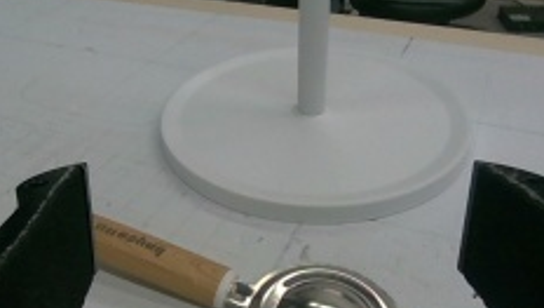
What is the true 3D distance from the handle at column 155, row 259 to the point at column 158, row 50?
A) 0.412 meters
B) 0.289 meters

B

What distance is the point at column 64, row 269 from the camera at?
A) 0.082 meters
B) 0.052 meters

A

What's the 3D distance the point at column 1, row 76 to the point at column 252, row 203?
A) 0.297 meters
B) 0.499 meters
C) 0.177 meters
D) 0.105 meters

A

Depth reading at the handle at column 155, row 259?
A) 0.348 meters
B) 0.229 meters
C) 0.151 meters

B

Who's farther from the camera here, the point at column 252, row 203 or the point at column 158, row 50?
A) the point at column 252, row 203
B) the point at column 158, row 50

B

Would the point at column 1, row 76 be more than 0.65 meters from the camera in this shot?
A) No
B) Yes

A

